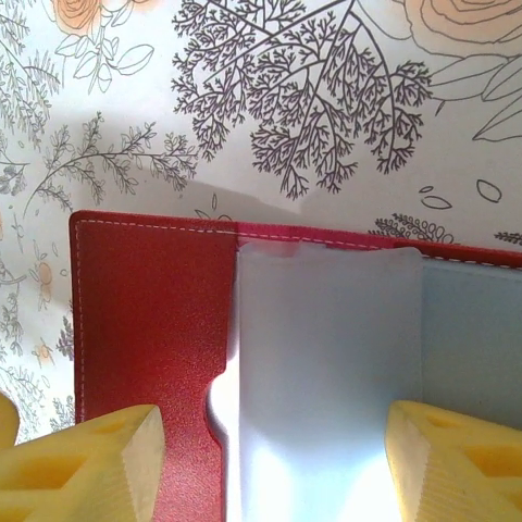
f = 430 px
Prompt: Is the red card holder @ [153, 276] rightward of where the gripper currently is? Write 1 for yes and 0 for no.
Response: 0

Prompt: Is the gripper going to be short of the red card holder even after moving 3 inches in the direction it points? Write 1 for yes and 0 for no.
Response: 0

Prompt: in gripper frame, up/down to the red card holder (inches)?
Response: up 0.5 inches

